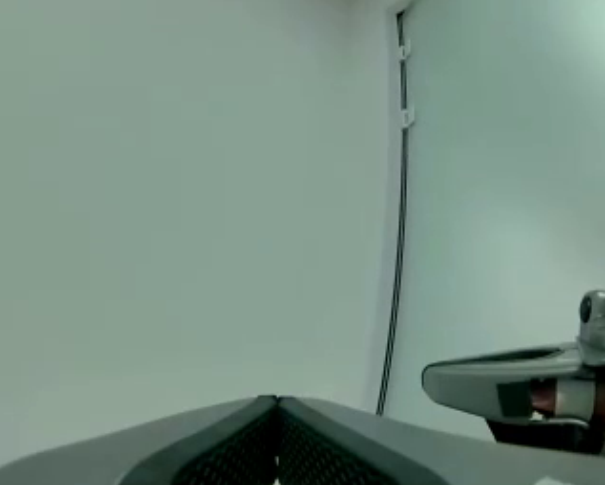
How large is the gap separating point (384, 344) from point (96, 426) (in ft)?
2.693

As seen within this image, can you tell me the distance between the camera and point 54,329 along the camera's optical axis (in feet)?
1.469

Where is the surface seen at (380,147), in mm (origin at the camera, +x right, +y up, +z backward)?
(273, 329, -977)

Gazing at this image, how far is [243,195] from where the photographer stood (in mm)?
741

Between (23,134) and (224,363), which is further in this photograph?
(224,363)

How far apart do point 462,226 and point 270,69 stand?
2.420 ft

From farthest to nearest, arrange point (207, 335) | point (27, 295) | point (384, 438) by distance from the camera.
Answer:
point (207, 335)
point (27, 295)
point (384, 438)

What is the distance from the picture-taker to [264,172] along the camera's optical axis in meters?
0.787

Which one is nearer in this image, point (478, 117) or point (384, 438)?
point (384, 438)

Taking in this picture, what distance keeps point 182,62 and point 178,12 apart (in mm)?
177

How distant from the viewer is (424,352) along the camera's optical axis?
0.778 metres

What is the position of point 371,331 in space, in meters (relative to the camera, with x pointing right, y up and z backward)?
(0.233, -0.295, -0.930)

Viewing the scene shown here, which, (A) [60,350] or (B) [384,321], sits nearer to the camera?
(A) [60,350]

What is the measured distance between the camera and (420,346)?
2.588ft

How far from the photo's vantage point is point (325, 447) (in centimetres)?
7.2

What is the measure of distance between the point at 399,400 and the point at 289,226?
624 mm

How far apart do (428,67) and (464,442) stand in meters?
1.185

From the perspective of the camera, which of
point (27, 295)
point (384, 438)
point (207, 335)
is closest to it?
point (384, 438)

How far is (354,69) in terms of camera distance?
1057mm

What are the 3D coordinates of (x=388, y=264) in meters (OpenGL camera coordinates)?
(0.274, -0.068, -0.904)

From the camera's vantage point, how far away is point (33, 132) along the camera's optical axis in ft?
1.436

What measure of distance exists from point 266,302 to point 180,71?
2.150 ft

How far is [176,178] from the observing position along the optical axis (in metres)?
0.638
